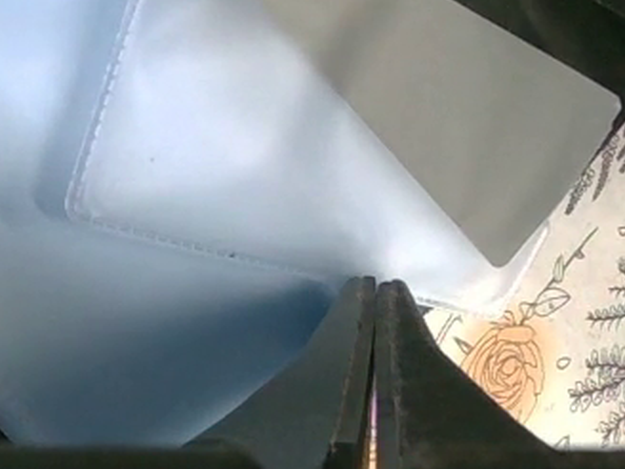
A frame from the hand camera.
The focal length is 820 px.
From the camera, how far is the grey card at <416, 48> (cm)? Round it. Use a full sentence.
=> Looking through the camera, the grey card at <416, 48> is about 13 cm away.
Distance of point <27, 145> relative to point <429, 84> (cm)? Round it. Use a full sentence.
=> The estimated distance from point <27, 145> to point <429, 84> is 6 cm.
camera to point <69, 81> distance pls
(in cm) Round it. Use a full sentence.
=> The range from the camera to point <69, 81> is 12 cm.
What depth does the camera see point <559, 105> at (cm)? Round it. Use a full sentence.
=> The z-distance from the camera to point <559, 105> is 14 cm.
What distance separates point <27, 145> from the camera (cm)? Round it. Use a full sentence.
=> The photo places point <27, 145> at a depth of 11 cm.
